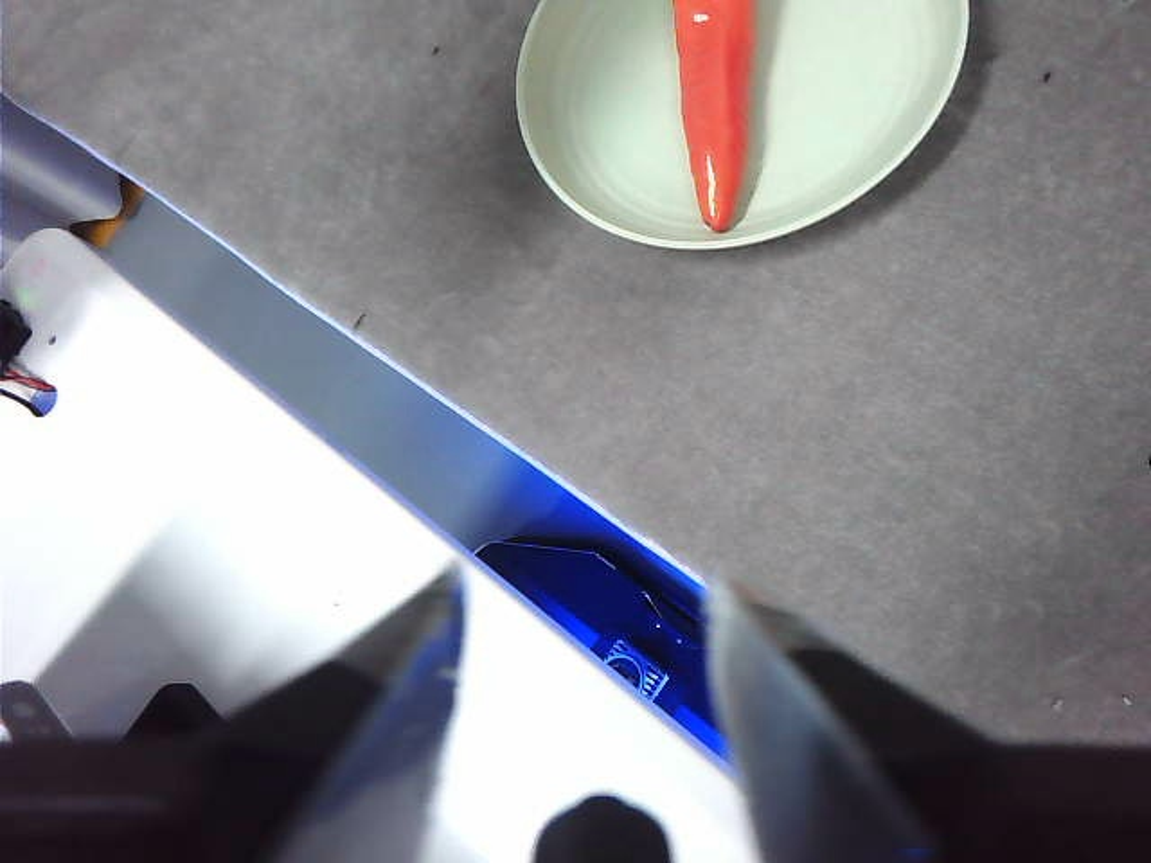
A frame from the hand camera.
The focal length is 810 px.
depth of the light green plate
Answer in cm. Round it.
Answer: About 36 cm.
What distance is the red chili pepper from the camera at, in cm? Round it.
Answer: About 35 cm.
